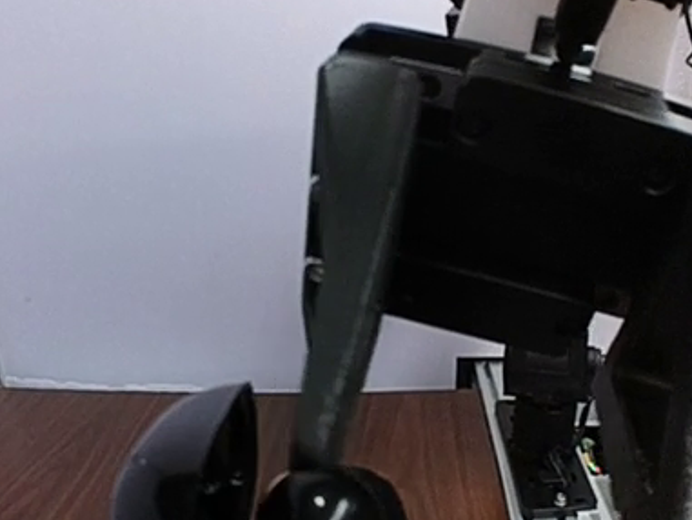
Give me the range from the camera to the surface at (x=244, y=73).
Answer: In this image, the depth of the surface at (x=244, y=73) is roughly 0.701 m.
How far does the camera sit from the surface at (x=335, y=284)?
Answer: The camera is separated from the surface at (x=335, y=284) by 0.088 m.
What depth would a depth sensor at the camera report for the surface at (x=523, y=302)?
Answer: The distance from the camera to the surface at (x=523, y=302) comes out to 0.143 m.
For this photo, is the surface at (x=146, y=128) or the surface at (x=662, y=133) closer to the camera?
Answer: When the surface at (x=146, y=128) and the surface at (x=662, y=133) are compared by distance to the camera, the closer is the surface at (x=662, y=133).
